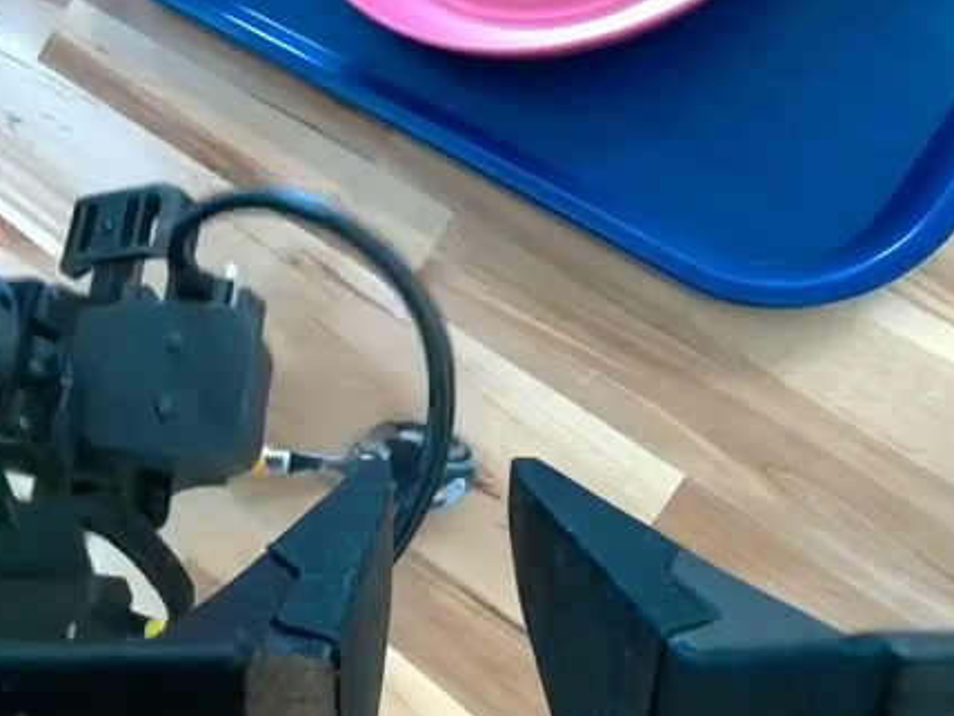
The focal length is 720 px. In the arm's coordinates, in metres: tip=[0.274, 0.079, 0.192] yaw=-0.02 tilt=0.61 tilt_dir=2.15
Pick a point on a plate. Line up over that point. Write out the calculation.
Plate: pixel (477, 7)
Spot straight below the gripper: (596, 470)
Offset right in the picture: about -0.044 m
Offset up in the picture: about 0.209 m
Picture right, in the arm's axes = (cos(yaw), sin(yaw)) = (cos(-0.02), sin(-0.02)) = (1.000, -0.020)
Picture up, in the arm's axes = (-sin(yaw), cos(yaw)) = (0.020, 1.000)
Move = offset right * picture right + offset up * picture up = -0.044 * (1.000, -0.020) + 0.209 * (0.020, 1.000) = (-0.040, 0.210) m
Goal = tip + move = (0.274, 0.079) + (-0.040, 0.210) = (0.234, 0.289) m
Distance to move = sqrt((-0.040)^2 + 0.210^2) = 0.214 m
Already lined up (within 0.02 m)? 0.214 >= 0.02, so no
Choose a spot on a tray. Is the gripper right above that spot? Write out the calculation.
Tray: pixel (772, 143)
Spot straight below the gripper: (596, 470)
Offset right in the picture: about 0.074 m
Offset up in the picture: about 0.133 m
Picture right, in the arm's axes = (cos(yaw), sin(yaw)) = (cos(-0.02), sin(-0.02)) = (1.000, -0.020)
Picture up, in the arm's axes = (-sin(yaw), cos(yaw)) = (0.020, 1.000)
Move = offset right * picture right + offset up * picture up = 0.074 * (1.000, -0.020) + 0.133 * (0.020, 1.000) = (0.077, 0.132) m
Goal = tip + move = (0.274, 0.079) + (0.077, 0.132) = (0.351, 0.211) m
Distance to move = sqrt(0.077^2 + 0.132^2) = 0.153 m
Lined up (within 0.02 m)? 0.153 >= 0.02, so no
